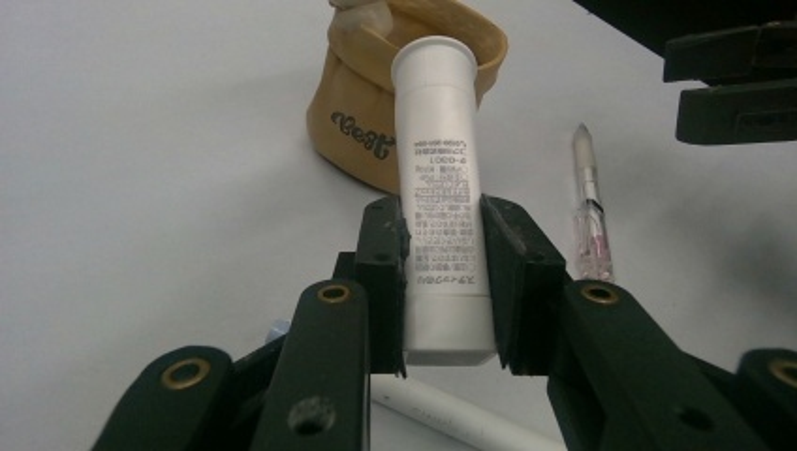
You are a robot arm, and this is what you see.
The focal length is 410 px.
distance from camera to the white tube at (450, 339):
8 cm.
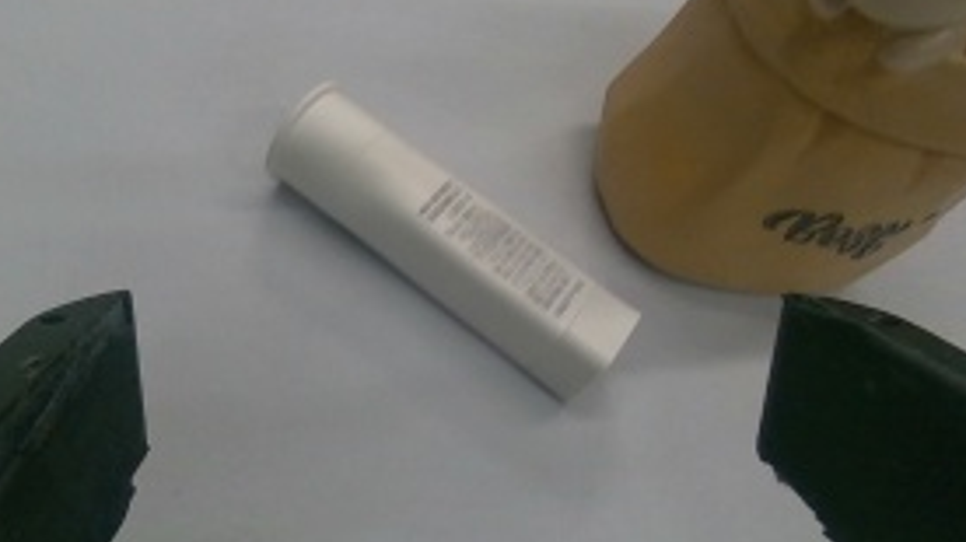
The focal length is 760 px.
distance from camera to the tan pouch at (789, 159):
16 cm.
